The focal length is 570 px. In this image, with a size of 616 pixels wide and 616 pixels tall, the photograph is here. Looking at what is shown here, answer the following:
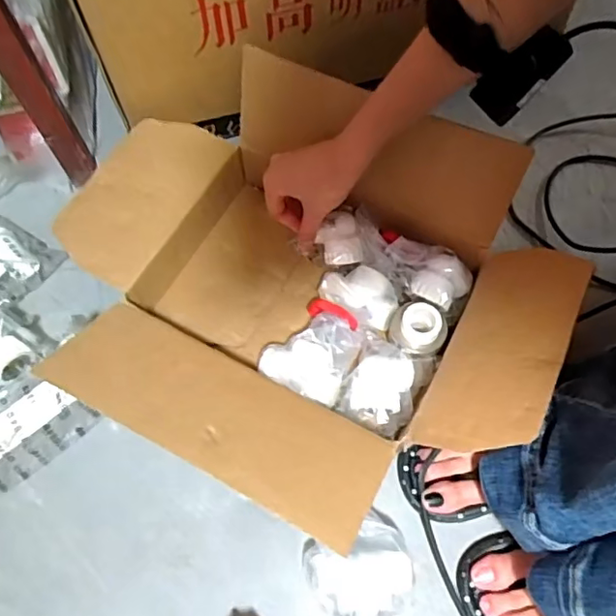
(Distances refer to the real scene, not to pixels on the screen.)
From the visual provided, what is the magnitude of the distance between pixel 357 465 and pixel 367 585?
9.7 centimetres

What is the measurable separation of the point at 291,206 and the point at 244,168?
92 millimetres

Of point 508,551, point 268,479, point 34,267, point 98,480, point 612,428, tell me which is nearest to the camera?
point 612,428

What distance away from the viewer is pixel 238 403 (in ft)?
1.413

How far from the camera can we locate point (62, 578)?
0.467 meters

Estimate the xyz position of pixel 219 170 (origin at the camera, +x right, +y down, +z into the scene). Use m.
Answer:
(-0.087, -0.135, 0.560)

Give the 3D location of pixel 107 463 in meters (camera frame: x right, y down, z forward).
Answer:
(-0.175, 0.136, 0.496)

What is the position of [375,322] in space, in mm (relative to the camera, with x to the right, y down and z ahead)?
(61, 13, 511)

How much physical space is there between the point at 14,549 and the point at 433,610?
13.72 inches

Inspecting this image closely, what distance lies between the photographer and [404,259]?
52.9 centimetres

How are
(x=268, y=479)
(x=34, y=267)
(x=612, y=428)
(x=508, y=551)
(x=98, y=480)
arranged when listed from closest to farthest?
(x=612, y=428) → (x=268, y=479) → (x=508, y=551) → (x=98, y=480) → (x=34, y=267)

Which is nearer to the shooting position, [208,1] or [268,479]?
[268,479]

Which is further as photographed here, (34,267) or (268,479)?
(34,267)

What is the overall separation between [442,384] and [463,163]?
7.36 inches

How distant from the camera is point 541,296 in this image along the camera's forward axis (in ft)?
1.420

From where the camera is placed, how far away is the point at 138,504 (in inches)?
19.17

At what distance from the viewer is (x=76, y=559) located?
473mm

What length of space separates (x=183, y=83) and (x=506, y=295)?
37.2 centimetres

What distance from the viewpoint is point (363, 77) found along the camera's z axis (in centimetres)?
63.5

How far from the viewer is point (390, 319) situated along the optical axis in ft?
1.691

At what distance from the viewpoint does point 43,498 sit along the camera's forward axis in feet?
1.609

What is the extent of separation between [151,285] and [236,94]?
0.221 m

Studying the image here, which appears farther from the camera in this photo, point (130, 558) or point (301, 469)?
point (130, 558)
